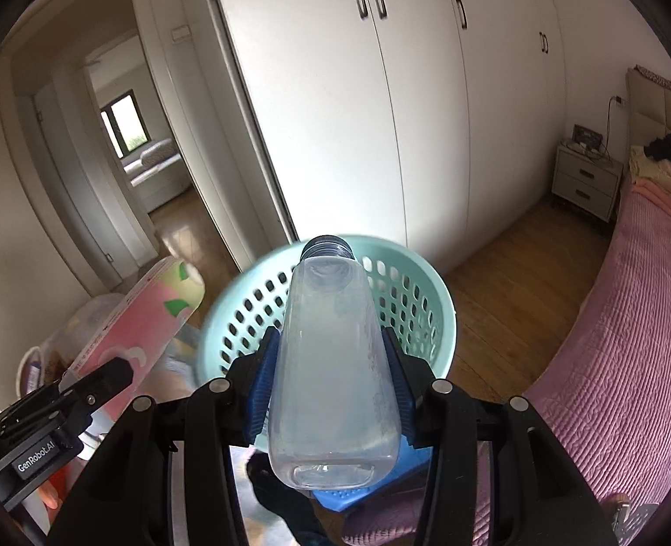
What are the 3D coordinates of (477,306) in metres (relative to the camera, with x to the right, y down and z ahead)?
(0.577, 0.135, 0.982)

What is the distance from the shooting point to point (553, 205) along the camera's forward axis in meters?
1.31

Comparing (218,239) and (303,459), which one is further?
(218,239)

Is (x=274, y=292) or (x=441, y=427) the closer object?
(x=441, y=427)

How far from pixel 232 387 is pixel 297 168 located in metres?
0.54

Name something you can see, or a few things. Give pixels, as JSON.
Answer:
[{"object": "pink bed", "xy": [616, 335]}, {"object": "clear plastic bottle", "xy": [333, 370]}]

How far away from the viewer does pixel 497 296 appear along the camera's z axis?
3.247 ft

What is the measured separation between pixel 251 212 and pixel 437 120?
847mm

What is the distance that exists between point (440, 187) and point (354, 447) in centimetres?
90.4

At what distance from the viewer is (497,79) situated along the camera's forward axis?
2.253 ft

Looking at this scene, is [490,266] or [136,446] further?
[490,266]

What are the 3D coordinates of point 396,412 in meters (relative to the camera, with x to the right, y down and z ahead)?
(0.021, 0.047, 0.081)

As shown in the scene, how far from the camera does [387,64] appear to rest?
509 millimetres

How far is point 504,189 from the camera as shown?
41.19 inches

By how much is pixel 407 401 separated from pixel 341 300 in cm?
5.8

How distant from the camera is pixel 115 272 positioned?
188.5 centimetres

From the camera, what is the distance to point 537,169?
1.13 meters

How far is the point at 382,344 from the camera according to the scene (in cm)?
10.8
